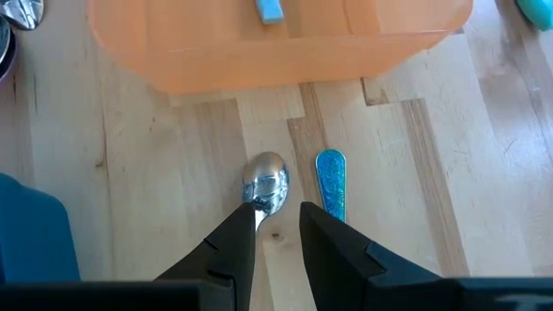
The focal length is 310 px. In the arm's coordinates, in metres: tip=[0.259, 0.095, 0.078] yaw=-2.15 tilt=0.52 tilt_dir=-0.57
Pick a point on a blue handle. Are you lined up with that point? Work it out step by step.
Blue handle: pixel (331, 183)
Going straight down, the gripper lands at: (273, 217)
Gap right in the image ~ 0.038 m
Gap up in the image ~ 0.022 m
Image right, in the arm's axes = (cos(yaw), sin(yaw)) = (cos(-2.15), sin(-2.15)) = (-0.547, -0.837)
Image up, in the arm's axes = (-sin(yaw), cos(yaw)) = (0.837, -0.547)
Move = gap right * image right + gap up * image up = 0.038 * (-0.547, -0.837) + 0.022 * (0.837, -0.547) = (-0.002, -0.044) m
Target = tip + move = (0.259, 0.095) + (-0.002, -0.044) = (0.257, 0.051) m
Length of the move = sqrt((-0.002)**2 + (-0.044)**2) = 0.044 m
Lined up (within 0.02 m)? 0.044 >= 0.02, so no
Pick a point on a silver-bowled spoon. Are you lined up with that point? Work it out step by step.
Silver-bowled spoon: pixel (266, 180)
Going straight down, the gripper lands at: (273, 217)
Gap right in the image ~ -0.005 m
Gap up in the image ~ 0.023 m
Image right, in the arm's axes = (cos(yaw), sin(yaw)) = (cos(-2.15), sin(-2.15)) = (-0.547, -0.837)
Image up, in the arm's axes = (-sin(yaw), cos(yaw)) = (0.837, -0.547)
Move = gap right * image right + gap up * image up = -0.005 * (-0.547, -0.837) + 0.023 * (0.837, -0.547) = (0.022, -0.008) m
Target = tip + move = (0.259, 0.095) + (0.022, -0.008) = (0.281, 0.087) m
Length of the move = sqrt(0.022**2 + (-0.008)**2) = 0.023 m
Lined up (within 0.02 m)? 0.023 >= 0.02, so no
